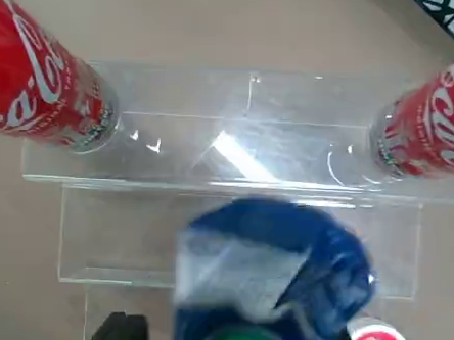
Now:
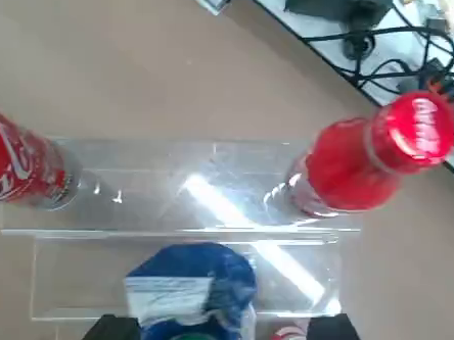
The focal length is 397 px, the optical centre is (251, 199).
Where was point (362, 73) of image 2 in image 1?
[452, 5]
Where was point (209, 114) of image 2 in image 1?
[263, 52]
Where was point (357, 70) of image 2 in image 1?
[446, 3]
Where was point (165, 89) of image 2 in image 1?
[213, 19]
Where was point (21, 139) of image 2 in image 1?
[47, 45]
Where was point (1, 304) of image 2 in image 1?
[28, 258]
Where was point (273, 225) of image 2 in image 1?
[355, 183]
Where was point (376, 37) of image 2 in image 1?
out of view
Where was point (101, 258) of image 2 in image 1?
[136, 214]
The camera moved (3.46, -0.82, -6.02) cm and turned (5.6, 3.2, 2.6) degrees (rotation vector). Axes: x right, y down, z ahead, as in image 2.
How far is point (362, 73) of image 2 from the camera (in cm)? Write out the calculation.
Match in image 1: (452, 5)
Lens distortion: small
Corrected for the turn = (452, 5) rotated by (-5.6, -3.2, -2.6) degrees = (410, 47)
Shift in x = 410 - 362 = 48 px
Pixels from centre = 410 - 251 = 159 px
Depth = (focal length * move right - pixels from centre * move ahead) / shift = (397 * 3.46 - 159 * (-6.02)) / 48 = (1373.62 - (-957.18)) / 48 = 2330.8 / 48 = 48.6 cm
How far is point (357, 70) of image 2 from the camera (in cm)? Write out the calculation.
Match in image 1: (446, 3)
Lens distortion: small
Corrected for the turn = (446, 3) rotated by (-5.6, -3.2, -2.6) degrees = (404, 46)
Shift in x = 404 - 357 = 47 px
Pixels from centre = 404 - 251 = 153 px
Depth = (focal length * move right - pixels from centre * move ahead) / shift = (397 * 3.46 - 153 * (-6.02)) / 47 = (1373.62 - (-921.06)) / 47 = 2294.68 / 47 = 48.8 cm
